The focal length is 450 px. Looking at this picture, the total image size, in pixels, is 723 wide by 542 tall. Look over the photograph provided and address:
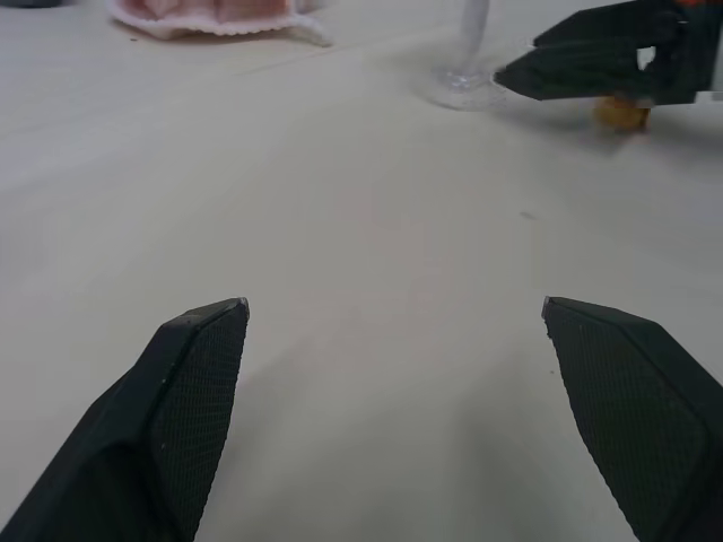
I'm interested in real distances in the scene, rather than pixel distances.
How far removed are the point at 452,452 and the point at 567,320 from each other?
5.1 cm

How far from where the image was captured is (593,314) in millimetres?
85

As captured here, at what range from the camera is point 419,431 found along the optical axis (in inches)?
4.99

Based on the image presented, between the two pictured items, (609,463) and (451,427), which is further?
(451,427)

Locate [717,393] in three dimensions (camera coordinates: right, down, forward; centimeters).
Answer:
(5.0, 1.7, 6.1)

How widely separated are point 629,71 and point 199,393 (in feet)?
0.81

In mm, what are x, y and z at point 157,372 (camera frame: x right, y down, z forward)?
(-30, 15, 66)

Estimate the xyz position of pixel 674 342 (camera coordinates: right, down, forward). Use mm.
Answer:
(50, 11, 70)

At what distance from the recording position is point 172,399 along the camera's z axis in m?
0.06

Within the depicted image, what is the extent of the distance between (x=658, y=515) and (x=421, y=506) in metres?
0.06

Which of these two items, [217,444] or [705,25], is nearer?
[217,444]

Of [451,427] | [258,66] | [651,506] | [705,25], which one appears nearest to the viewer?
[651,506]

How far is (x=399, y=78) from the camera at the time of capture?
0.32 m

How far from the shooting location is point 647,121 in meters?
0.28

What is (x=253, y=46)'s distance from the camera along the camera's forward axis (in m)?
0.36

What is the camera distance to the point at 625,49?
214 mm

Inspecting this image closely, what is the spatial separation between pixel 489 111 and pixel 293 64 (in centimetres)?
15.3

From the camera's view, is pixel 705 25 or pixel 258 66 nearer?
pixel 705 25

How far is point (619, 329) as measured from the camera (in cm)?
7.5

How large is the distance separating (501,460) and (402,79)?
277mm

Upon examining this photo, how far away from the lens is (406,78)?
320mm

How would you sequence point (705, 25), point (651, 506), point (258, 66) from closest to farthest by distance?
1. point (651, 506)
2. point (705, 25)
3. point (258, 66)
